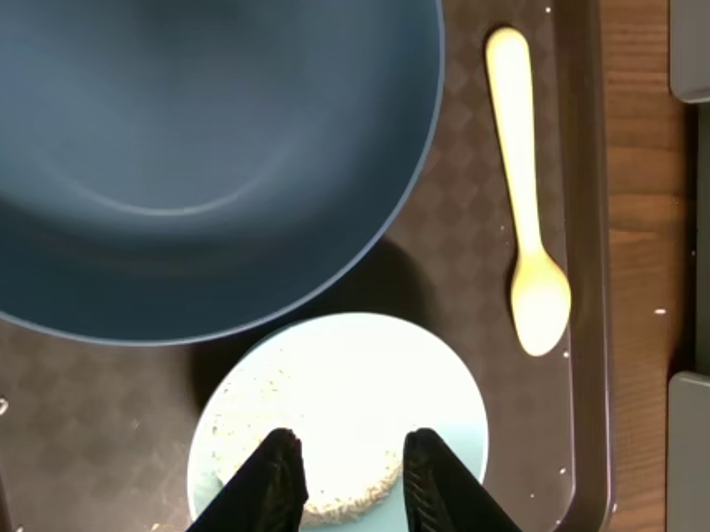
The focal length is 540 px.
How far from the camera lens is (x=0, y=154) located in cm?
19.8

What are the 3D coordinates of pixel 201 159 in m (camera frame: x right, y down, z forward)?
(-0.064, -0.044, 0.223)

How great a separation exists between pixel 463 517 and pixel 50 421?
0.694ft

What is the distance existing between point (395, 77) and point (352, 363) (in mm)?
123

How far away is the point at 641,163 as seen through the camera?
29.1cm

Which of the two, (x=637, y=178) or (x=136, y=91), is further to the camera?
(x=637, y=178)

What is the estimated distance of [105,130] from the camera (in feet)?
0.692

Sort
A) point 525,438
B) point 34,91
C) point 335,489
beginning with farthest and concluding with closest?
point 525,438 > point 335,489 > point 34,91

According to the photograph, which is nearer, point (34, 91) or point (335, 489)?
point (34, 91)

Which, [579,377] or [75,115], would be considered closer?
[75,115]

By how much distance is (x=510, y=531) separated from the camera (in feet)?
0.198

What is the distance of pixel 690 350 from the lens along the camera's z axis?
31.6cm

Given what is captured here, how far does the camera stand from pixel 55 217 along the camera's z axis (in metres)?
0.204

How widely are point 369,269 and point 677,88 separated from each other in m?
0.194

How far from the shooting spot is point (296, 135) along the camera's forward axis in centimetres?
22.9

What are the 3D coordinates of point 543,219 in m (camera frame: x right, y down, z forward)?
(0.096, -0.024, 0.275)

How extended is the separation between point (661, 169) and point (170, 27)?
258 mm

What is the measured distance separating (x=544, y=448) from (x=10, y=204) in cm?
27.7

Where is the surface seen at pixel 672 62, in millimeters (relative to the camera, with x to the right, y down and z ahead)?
(169, -109, 287)

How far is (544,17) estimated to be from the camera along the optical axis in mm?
263

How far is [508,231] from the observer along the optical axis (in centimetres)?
27.0

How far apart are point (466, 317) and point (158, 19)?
7.51 inches

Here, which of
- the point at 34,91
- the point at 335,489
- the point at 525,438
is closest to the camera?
the point at 34,91
